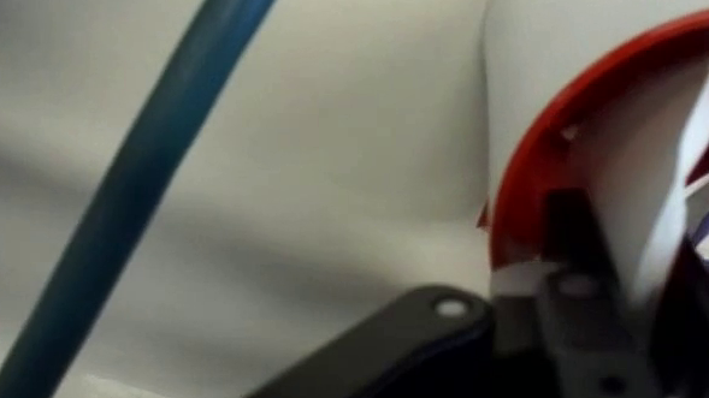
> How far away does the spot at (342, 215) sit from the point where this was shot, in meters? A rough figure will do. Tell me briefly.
The range from the camera to the spot at (342, 215) is 0.28 meters.
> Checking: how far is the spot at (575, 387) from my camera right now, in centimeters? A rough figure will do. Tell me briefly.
The distance from the camera to the spot at (575, 387) is 10 centimeters.
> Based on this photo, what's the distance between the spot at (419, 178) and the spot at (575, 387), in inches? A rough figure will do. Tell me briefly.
The estimated distance from the spot at (575, 387) to the spot at (419, 178) is 7 inches.
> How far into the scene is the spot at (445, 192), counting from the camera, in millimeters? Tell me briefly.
The spot at (445, 192) sits 279 millimeters from the camera.
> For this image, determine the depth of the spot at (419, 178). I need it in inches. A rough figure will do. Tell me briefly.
The z-distance from the camera to the spot at (419, 178) is 11 inches.
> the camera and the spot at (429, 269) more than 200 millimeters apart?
yes
